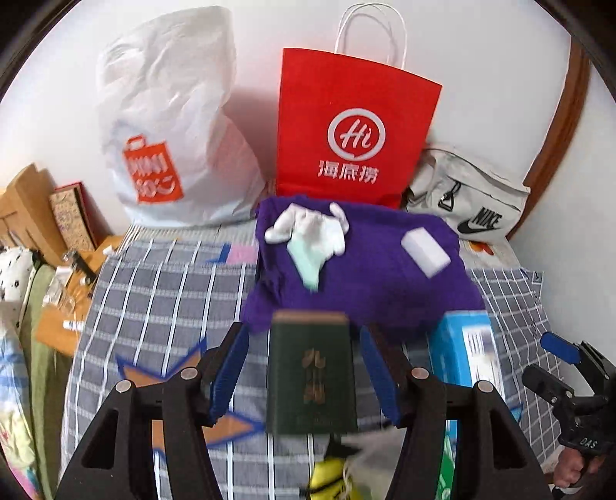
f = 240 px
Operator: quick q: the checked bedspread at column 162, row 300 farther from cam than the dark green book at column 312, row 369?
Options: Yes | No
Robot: Yes
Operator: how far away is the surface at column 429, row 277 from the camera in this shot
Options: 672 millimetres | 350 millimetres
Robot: 350 millimetres
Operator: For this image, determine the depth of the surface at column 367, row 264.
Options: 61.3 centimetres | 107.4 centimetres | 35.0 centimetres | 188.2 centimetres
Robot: 35.0 centimetres
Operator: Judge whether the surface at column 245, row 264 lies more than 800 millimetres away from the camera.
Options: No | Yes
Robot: No
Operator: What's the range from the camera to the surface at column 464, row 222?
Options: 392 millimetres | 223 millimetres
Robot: 392 millimetres
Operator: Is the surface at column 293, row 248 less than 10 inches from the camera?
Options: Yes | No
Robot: No
